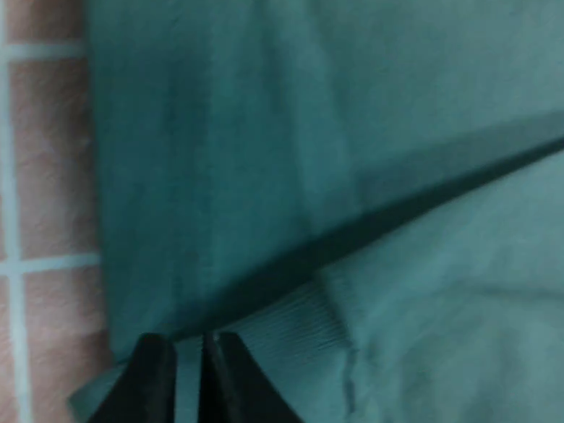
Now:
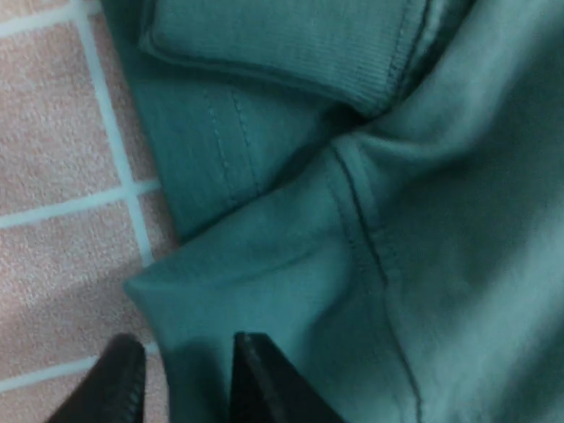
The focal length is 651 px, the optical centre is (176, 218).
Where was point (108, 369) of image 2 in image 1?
on the gripper
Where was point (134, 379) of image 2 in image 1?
on the gripper
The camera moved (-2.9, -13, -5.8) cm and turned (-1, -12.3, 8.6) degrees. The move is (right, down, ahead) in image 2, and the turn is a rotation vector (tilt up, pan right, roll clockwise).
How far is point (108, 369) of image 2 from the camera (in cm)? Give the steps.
In image 1: it moves with the camera, so can't triangulate
Depth ≈ 9.8 cm
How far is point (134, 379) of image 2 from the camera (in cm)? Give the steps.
In image 1: it moves with the camera, so can't triangulate
Depth ≈ 9.7 cm
